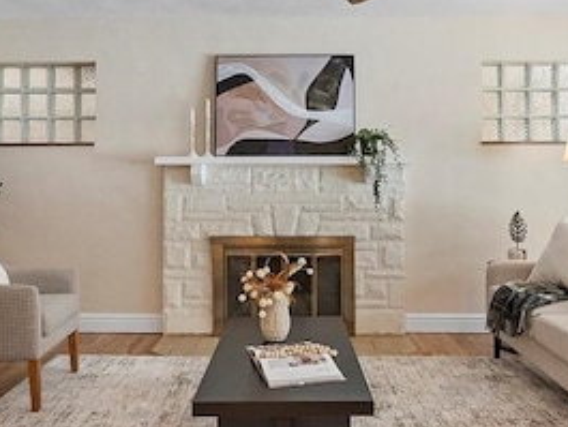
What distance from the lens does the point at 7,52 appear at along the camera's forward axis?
15.3 ft

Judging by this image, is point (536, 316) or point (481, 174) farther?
point (481, 174)

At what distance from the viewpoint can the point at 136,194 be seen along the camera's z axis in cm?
469

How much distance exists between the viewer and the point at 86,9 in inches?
172

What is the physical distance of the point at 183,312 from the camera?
4.59 meters

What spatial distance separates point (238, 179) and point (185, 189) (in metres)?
0.41

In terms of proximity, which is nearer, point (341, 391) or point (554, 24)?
point (341, 391)

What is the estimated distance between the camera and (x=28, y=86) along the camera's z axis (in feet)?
15.9

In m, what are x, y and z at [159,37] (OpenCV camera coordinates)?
(-0.94, -1.34, 4.61)

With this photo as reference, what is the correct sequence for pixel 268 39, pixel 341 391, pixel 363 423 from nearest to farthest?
1. pixel 341 391
2. pixel 363 423
3. pixel 268 39

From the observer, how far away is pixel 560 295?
3.37 m

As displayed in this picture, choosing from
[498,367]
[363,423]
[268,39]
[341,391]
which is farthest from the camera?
[268,39]

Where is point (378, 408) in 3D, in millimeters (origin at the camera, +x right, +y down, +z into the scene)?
(465, 954, 3007)

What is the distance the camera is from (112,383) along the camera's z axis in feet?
11.2

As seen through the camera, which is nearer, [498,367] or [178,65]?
[498,367]

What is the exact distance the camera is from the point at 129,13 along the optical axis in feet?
14.7

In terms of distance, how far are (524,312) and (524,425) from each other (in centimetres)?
70

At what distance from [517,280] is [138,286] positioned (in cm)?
274

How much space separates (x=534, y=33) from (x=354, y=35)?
4.48 ft

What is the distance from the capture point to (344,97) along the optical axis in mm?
4581

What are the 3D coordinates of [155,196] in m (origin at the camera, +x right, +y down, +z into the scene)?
(-0.99, -0.14, 4.69)

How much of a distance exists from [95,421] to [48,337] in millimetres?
541

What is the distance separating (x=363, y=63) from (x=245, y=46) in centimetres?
90
